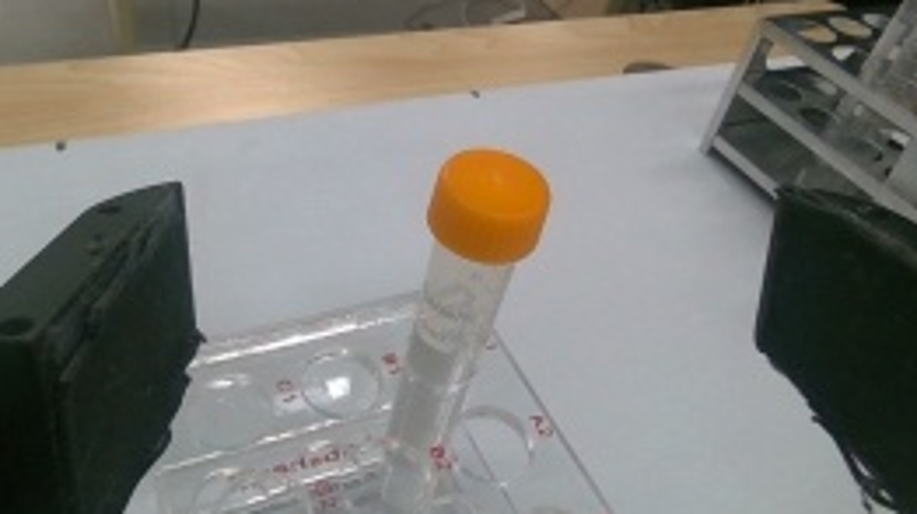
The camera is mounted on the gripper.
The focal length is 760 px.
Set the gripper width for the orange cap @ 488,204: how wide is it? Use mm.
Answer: It measures about 20mm.
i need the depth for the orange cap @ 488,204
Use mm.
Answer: Approximately 133mm.
